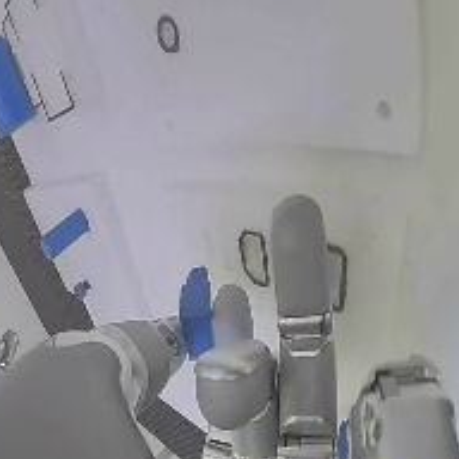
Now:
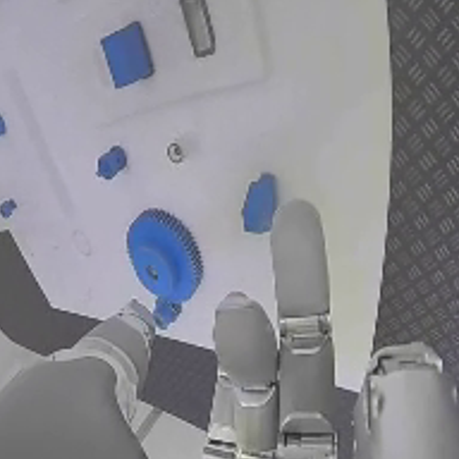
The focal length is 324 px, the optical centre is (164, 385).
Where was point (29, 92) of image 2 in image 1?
[119, 207]
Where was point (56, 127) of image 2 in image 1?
[145, 253]
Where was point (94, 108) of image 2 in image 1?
[192, 264]
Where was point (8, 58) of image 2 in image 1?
[97, 163]
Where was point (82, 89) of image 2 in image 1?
[181, 241]
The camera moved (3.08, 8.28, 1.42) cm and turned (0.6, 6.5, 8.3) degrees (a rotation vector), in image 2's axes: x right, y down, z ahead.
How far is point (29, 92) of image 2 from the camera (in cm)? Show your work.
Same point in image 1: (119, 207)
Lens distortion: too large to triangulate
Estimated depth ≈ 18.6 cm
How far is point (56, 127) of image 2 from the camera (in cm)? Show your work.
Same point in image 1: (145, 253)
Lens distortion: too large to triangulate
Estimated depth ≈ 19.9 cm
